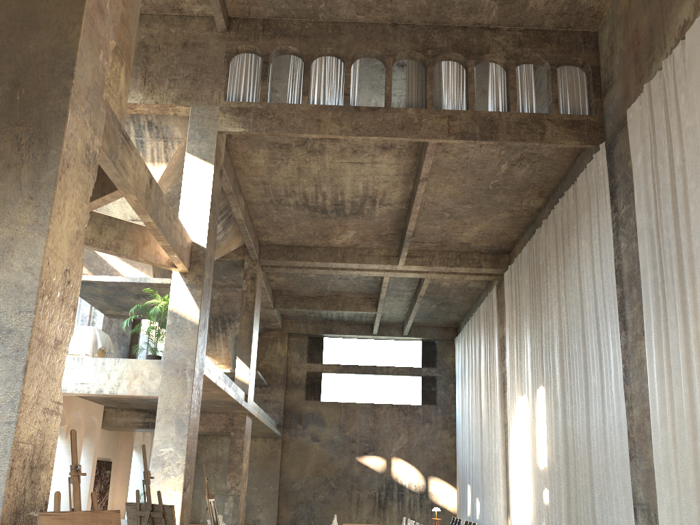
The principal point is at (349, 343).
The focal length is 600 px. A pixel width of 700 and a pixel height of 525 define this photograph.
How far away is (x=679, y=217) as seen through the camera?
9.23 meters

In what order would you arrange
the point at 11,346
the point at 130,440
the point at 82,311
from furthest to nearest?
the point at 130,440
the point at 82,311
the point at 11,346

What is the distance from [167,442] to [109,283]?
495 centimetres

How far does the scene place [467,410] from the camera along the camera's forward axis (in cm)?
2420

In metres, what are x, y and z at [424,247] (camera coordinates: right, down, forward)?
(2.39, -3.09, 19.34)

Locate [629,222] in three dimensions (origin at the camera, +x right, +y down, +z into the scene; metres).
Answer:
(5.19, -2.25, 11.17)

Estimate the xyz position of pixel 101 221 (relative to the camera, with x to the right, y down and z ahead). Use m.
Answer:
(-4.41, -2.16, 10.65)

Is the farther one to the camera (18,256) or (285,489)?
(285,489)

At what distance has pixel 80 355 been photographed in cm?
1228

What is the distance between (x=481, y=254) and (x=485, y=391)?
5019 millimetres

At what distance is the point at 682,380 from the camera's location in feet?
28.9

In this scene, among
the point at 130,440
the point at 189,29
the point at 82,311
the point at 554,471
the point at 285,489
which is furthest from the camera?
the point at 285,489

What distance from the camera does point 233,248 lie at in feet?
62.2

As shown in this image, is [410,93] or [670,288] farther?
[410,93]

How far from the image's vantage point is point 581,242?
13.0 meters

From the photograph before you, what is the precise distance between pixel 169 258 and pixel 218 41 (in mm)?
5304

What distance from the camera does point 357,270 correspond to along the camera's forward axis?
66.0 ft

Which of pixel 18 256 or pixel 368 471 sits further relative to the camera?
pixel 368 471

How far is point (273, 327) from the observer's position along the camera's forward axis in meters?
27.7

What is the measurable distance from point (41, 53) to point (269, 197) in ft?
38.4

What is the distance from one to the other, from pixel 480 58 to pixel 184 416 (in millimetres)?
9653

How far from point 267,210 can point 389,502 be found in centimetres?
1522

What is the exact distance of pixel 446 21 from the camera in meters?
12.9
